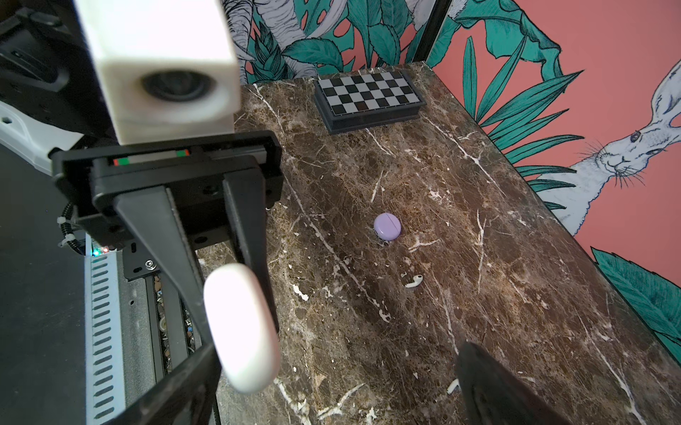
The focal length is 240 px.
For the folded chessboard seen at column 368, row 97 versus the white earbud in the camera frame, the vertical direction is up.
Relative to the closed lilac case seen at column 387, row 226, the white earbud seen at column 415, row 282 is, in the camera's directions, 4.3 centimeters right, 8.9 centimeters down and 2.2 centimeters back.
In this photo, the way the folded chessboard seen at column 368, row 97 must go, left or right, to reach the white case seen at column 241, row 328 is left.
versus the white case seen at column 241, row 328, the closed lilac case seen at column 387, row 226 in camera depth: farther
